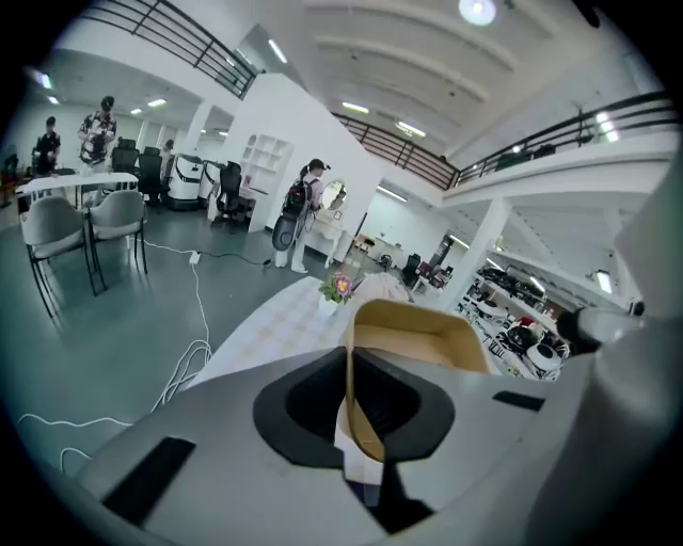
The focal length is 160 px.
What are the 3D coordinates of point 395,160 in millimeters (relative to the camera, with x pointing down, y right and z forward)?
(-3075, 1433, 3872)

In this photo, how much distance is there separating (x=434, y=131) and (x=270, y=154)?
6.41 m

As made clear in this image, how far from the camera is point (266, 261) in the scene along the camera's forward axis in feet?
6.86

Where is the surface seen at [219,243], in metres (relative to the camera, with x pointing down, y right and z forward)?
(-0.382, -1.795, 1.959)

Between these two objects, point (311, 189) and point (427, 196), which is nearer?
point (311, 189)

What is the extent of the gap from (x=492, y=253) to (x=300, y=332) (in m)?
2.63

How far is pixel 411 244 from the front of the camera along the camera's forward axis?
5.29m

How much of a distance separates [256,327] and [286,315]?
0.10 m

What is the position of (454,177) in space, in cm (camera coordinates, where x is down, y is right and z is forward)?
(-268.1, 317.3, 372.6)

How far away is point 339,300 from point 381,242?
509.7 cm

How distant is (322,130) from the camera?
253.3 centimetres

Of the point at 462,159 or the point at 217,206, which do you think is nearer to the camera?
the point at 217,206

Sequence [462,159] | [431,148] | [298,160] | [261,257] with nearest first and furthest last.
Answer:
[261,257], [298,160], [462,159], [431,148]

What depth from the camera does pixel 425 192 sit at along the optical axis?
393.4cm

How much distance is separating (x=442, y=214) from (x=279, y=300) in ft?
19.77

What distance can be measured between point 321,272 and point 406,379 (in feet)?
8.45

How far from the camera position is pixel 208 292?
1.18 metres

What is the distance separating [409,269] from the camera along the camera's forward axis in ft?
17.06

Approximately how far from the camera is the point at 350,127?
3.72m

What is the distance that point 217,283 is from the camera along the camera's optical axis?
1.34 m

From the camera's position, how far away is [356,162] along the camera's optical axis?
8.879 ft

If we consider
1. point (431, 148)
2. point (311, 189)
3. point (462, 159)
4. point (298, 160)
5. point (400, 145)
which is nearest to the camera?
point (311, 189)

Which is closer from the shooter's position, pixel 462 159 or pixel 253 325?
pixel 253 325
